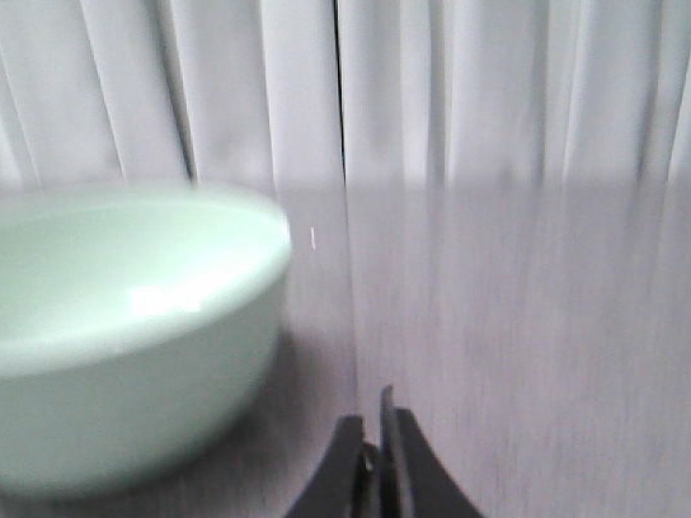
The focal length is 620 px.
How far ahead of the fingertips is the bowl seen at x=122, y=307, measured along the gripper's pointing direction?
That'd be 269 mm.

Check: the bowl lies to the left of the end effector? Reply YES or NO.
YES

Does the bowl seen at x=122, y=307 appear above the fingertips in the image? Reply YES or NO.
YES.

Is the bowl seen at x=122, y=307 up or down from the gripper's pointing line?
It's down in the gripper's frame.

